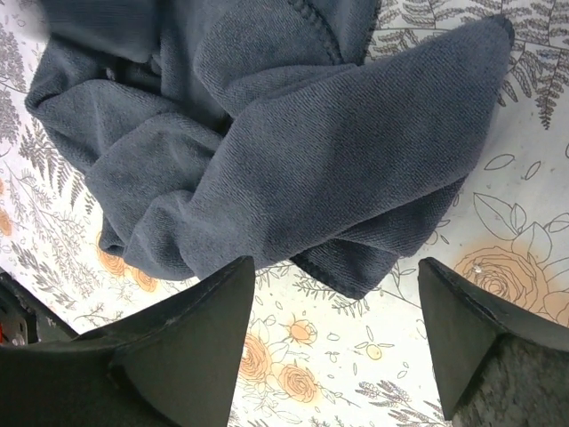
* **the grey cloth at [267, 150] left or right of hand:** left
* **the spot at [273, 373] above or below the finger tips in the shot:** below
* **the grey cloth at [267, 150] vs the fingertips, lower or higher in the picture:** higher
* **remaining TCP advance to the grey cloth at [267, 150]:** 4.1 cm
